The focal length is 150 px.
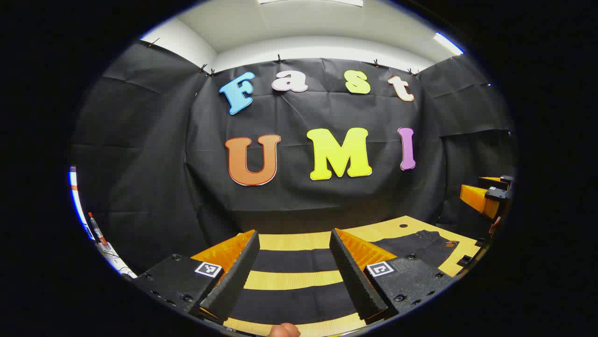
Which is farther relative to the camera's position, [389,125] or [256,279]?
[389,125]

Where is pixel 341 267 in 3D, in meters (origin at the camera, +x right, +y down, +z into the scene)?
(0.035, 0.084, 0.089)

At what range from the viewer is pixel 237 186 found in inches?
28.79

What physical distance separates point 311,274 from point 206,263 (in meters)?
0.47

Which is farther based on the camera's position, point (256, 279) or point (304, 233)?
point (304, 233)

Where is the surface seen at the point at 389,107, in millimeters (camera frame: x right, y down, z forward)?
(574, -446, 721)

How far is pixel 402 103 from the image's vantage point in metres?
0.70

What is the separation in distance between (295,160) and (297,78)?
593 millimetres

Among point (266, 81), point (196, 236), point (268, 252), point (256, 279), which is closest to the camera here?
point (256, 279)

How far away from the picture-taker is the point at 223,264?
0.07 m

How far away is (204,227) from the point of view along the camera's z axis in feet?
2.32

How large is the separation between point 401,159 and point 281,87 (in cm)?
84.8

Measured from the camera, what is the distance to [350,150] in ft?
2.42

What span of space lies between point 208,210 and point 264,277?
0.56 metres

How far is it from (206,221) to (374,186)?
978mm

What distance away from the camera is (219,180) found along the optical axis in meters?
0.73

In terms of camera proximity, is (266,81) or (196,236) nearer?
(196,236)

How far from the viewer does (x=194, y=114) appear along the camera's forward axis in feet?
2.41

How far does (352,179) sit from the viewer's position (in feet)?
2.40

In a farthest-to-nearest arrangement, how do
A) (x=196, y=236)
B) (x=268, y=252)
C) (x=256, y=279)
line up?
(x=196, y=236) → (x=268, y=252) → (x=256, y=279)

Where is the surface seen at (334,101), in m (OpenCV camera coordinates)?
(0.217, -0.453, 0.756)

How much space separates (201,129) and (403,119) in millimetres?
1235

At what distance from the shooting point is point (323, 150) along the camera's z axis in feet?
2.42
